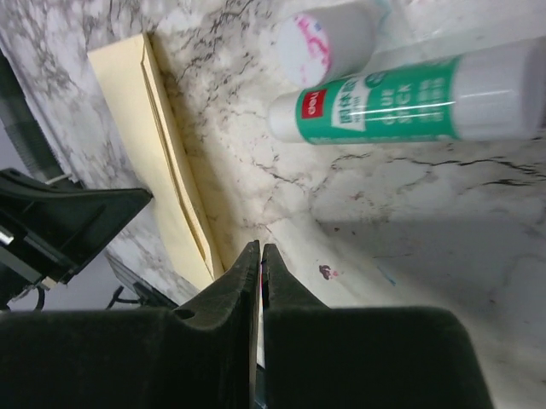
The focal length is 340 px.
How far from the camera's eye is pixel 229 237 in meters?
0.229

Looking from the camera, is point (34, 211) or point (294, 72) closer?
point (294, 72)

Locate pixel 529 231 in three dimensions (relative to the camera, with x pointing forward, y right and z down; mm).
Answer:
(89, 68, 7)

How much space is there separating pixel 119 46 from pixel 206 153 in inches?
3.77

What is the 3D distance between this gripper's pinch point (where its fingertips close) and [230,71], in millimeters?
82

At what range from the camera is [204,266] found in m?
0.282

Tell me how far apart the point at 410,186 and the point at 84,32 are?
0.271 m

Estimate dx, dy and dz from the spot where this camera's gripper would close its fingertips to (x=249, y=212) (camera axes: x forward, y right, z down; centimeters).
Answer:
(4.5, -0.9, -1.6)

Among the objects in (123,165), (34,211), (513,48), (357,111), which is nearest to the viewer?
(513,48)

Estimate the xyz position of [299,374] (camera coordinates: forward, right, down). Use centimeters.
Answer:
(3.0, 0.2, 1.5)

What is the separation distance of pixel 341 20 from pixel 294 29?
0.041ft

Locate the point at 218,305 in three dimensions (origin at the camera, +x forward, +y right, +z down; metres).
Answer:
(0.081, -0.014, 0.024)

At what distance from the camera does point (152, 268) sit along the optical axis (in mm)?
463

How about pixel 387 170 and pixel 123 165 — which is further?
pixel 123 165

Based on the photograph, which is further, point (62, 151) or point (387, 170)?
point (62, 151)

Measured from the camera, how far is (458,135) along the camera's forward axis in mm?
74

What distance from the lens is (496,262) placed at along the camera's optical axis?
99mm

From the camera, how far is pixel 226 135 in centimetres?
17.5

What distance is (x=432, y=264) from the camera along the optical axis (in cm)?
11.7

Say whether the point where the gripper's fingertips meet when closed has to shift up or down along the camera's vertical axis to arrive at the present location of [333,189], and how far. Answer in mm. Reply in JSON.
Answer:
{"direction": "up", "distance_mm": 27}

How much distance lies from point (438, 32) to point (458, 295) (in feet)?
0.274

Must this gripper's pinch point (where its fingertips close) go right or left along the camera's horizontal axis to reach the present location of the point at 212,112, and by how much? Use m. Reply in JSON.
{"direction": "left", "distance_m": 0.027}

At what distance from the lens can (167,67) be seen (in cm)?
18.8

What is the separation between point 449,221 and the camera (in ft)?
0.343

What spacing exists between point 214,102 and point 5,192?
196 mm

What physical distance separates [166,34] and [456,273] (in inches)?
6.85

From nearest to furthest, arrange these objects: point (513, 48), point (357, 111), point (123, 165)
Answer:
point (513, 48) < point (357, 111) < point (123, 165)
